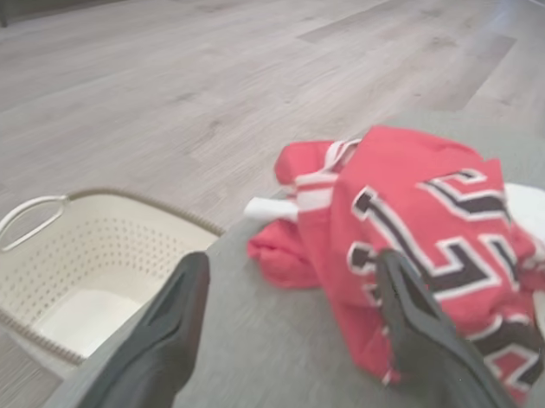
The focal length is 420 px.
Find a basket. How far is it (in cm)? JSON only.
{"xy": [60, 283], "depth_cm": 62.3}
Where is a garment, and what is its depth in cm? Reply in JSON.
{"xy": [403, 192], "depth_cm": 16.9}
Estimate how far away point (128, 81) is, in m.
1.241
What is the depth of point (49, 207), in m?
0.567
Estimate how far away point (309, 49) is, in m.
1.592
